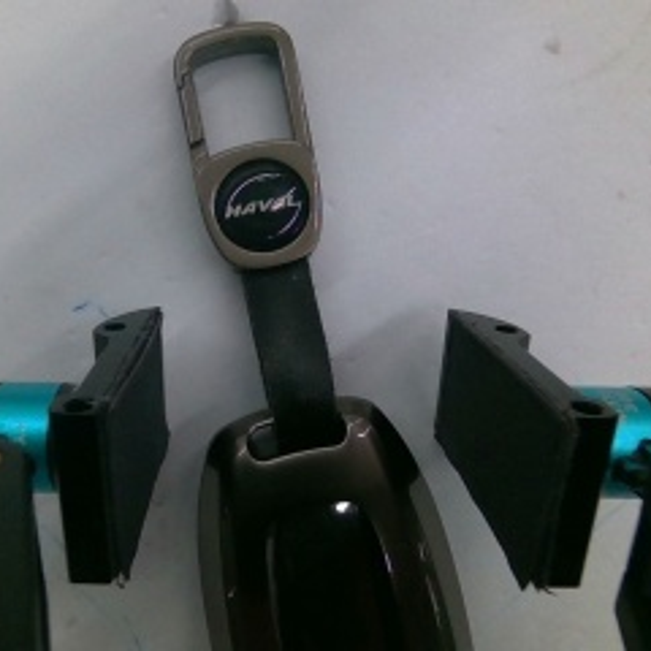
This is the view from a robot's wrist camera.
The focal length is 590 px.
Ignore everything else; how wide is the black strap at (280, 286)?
11mm

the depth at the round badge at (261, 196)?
97mm

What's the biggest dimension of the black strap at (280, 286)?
29mm

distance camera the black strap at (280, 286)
97mm

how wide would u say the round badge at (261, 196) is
15mm

